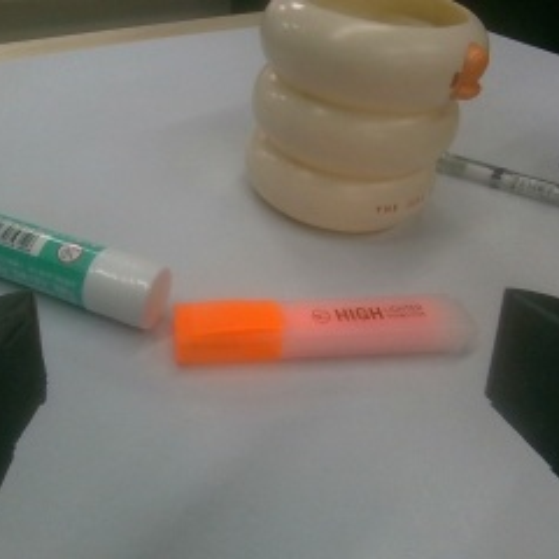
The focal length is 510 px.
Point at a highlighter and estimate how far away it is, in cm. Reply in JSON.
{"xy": [231, 331], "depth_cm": 18.3}
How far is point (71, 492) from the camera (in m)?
0.149
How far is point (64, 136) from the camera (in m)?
0.309
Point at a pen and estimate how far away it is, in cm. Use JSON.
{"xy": [455, 166], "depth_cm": 31.1}
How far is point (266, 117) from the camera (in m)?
0.238
